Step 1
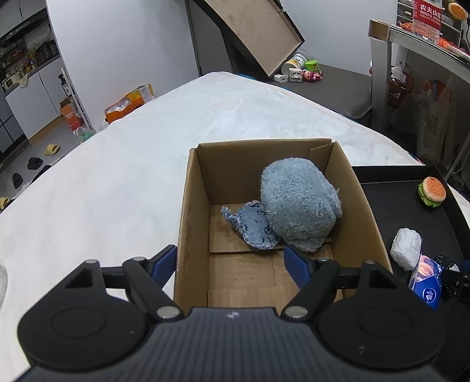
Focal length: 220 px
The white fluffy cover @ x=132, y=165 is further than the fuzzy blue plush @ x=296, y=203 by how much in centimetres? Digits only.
20.6
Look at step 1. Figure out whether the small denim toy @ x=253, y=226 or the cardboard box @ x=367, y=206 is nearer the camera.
cardboard box
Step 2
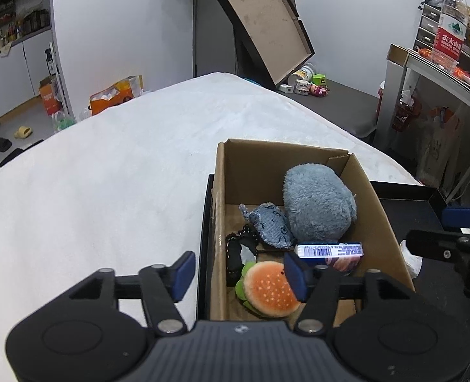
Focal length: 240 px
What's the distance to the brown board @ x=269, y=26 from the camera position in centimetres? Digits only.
66.8
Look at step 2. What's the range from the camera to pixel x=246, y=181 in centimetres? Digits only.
27.9
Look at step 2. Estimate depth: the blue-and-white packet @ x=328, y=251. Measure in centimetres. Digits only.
20.6
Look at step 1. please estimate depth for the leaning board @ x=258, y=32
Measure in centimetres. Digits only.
58.9
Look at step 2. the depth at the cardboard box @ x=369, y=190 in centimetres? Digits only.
21.5
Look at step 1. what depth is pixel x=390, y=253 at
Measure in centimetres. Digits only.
20.8
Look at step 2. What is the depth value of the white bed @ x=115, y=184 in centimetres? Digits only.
34.3
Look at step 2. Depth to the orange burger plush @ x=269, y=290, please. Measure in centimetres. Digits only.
18.7
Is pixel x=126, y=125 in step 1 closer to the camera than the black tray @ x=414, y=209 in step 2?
No
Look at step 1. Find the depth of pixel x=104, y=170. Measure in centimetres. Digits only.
39.4
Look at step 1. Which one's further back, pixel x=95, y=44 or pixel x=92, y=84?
pixel x=92, y=84
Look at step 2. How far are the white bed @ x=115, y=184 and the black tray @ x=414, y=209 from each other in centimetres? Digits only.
49.8
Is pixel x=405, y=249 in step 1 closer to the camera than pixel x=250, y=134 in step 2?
Yes
